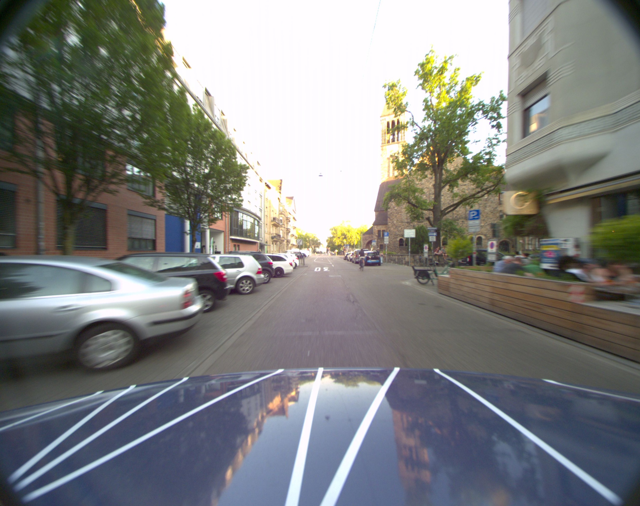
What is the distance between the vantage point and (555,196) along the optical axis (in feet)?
24.9

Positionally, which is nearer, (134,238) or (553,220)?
(553,220)

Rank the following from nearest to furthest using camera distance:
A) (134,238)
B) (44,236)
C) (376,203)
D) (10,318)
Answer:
(10,318), (44,236), (134,238), (376,203)

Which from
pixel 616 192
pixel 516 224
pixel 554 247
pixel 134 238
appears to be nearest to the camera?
pixel 616 192

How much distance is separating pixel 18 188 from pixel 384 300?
14648mm

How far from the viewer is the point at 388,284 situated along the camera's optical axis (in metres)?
10.8

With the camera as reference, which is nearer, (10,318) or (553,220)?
(10,318)

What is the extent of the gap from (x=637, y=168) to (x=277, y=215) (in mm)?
53905

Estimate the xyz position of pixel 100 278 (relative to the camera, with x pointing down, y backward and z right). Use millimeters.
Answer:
(318, -3184, -3134)

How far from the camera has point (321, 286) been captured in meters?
10.7

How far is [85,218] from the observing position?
7998 mm

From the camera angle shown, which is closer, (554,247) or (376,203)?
(554,247)

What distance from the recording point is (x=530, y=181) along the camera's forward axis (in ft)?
26.2

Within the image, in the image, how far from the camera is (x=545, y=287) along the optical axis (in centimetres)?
398

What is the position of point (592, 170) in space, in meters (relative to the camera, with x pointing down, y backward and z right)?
(-2.48, -6.61, 7.99)

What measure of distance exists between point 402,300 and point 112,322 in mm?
6909

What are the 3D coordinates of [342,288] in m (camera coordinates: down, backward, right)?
(1.46, -10.00, 0.94)

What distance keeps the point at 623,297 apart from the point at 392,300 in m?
4.60

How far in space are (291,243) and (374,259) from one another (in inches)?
2133

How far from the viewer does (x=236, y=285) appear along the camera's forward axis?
8049 mm

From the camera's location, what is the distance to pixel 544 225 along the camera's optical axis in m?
7.95

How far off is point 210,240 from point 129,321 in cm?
2679

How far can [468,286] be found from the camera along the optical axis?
6.03 meters
